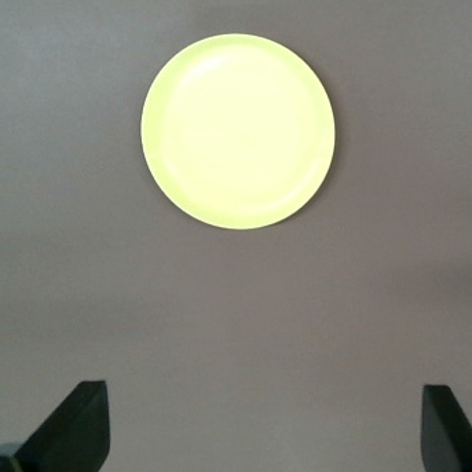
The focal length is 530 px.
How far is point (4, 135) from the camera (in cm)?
53.6
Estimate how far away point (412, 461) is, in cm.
59.1
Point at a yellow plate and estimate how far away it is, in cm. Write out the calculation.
Position in the image: (237, 120)
Edge pixels: (238, 35), (238, 227)
Size in pixels = 227 − 35 = 192 px
Real size ≈ 18.5 cm
Depth = focal length × real size ÷ size in pixels = 530 × 18.5 ÷ 192 = 51.1 cm
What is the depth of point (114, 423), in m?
0.598
